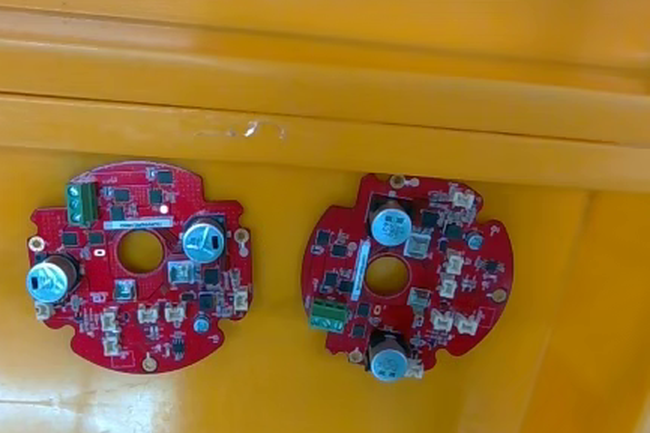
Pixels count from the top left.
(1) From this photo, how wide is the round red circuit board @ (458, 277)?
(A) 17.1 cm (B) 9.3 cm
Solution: B
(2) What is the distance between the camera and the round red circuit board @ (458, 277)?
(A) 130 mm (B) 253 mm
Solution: B
